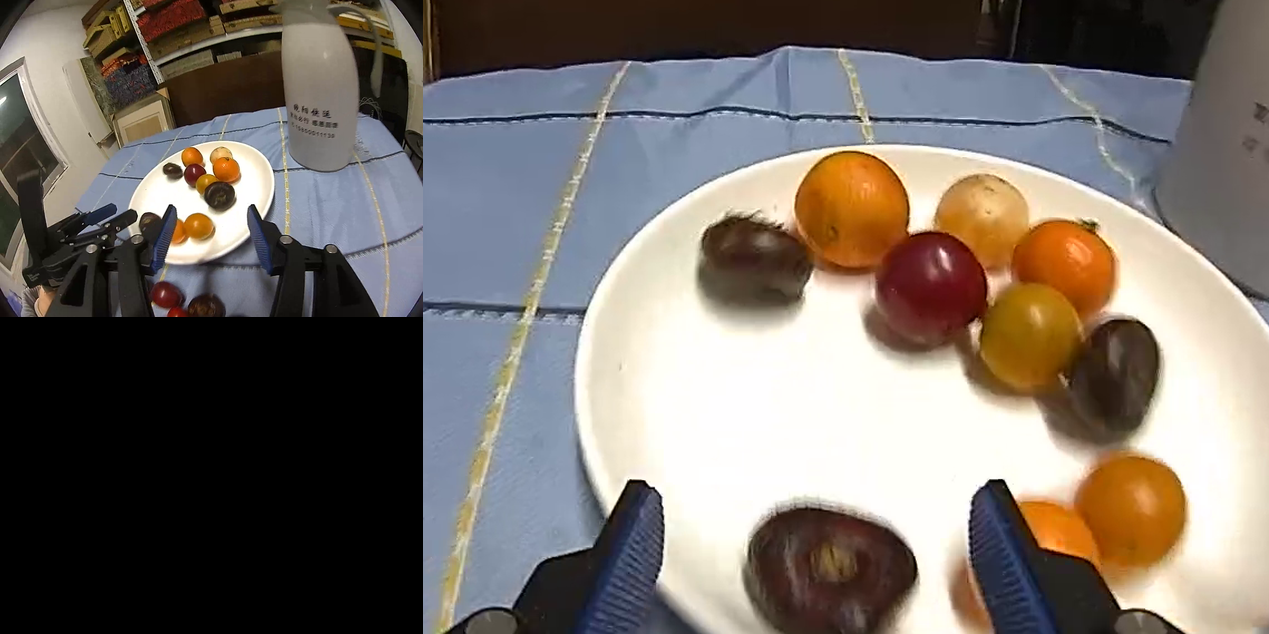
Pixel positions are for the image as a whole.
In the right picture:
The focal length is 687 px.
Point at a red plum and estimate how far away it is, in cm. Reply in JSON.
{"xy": [931, 288], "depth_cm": 23.5}
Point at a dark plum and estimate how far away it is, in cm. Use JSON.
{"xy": [831, 575], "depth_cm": 15.7}
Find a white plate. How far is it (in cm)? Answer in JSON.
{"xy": [714, 419], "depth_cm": 22.3}
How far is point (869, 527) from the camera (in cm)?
17.0
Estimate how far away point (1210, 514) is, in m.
0.203
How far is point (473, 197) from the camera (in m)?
0.317
